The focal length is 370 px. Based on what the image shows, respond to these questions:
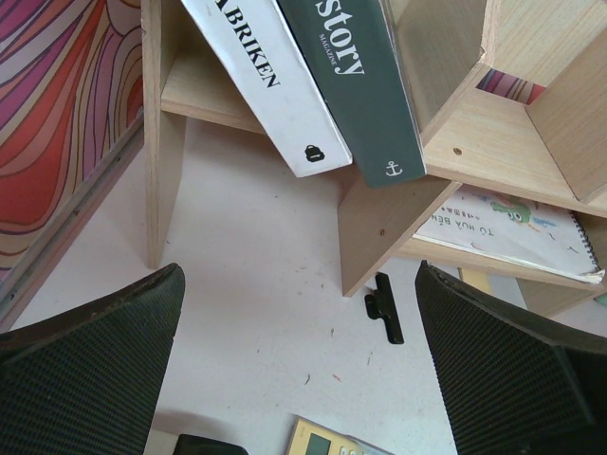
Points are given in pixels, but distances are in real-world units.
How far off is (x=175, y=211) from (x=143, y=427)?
0.410 meters

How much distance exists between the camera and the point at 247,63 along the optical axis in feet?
0.593

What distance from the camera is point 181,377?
0.382 meters

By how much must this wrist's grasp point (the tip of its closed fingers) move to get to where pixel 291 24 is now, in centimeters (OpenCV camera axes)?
(-0.4, -10.8, 1.5)

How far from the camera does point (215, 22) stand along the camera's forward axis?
0.543 feet

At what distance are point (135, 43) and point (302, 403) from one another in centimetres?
53.4

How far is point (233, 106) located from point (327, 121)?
0.090 metres

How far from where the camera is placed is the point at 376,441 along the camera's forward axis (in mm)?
405

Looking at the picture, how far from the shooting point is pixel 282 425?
0.386 m

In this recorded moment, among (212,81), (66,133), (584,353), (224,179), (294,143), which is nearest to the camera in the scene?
(584,353)

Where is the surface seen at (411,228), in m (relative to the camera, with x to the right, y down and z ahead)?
(0.109, 0.002, 0.379)

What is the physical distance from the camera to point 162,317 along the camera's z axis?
126 mm

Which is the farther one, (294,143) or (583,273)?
(583,273)

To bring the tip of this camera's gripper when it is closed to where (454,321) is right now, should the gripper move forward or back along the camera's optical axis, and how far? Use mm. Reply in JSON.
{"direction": "back", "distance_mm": 39}

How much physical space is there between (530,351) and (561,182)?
1.153 ft

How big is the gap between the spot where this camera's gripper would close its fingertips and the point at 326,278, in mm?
364

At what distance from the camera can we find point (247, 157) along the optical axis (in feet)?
1.943

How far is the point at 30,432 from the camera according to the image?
69mm

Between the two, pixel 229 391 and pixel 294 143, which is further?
pixel 229 391

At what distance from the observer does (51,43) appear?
373 millimetres

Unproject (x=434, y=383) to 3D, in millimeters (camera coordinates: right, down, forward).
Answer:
(166, 198, 468)

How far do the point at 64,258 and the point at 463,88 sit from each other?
431mm

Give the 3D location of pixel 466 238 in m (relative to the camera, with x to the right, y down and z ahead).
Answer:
(0.190, 0.013, 0.433)

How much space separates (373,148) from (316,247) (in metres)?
0.315

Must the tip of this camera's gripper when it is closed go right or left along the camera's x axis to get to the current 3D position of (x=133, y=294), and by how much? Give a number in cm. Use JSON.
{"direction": "left", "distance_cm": 4.8}

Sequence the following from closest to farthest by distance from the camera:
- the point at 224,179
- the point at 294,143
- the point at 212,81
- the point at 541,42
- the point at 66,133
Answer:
the point at 294,143, the point at 212,81, the point at 541,42, the point at 66,133, the point at 224,179

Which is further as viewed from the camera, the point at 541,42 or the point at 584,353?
the point at 541,42
